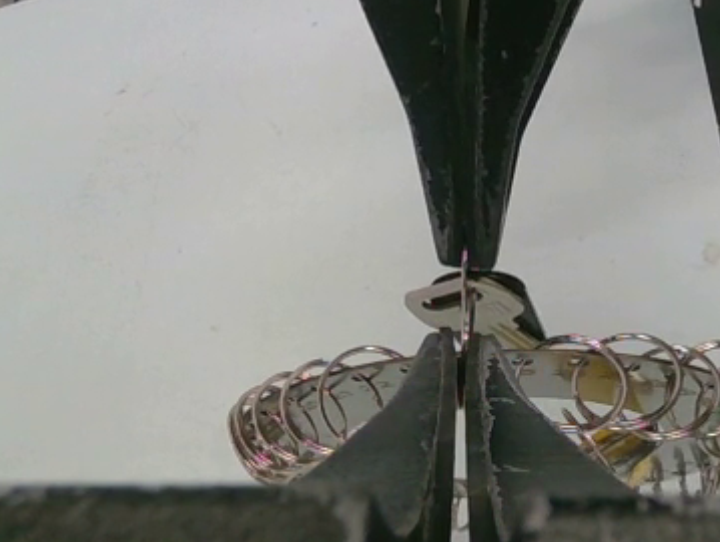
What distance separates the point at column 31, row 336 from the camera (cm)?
Around 59.1 centimeters
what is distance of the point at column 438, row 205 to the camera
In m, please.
Around 0.149 meters
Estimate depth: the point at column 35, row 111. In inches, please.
Around 28.9 inches
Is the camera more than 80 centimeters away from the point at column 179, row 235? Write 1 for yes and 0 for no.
0
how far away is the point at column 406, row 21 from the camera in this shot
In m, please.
Around 0.121 meters
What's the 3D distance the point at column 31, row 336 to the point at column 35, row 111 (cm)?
Around 24.2 centimeters
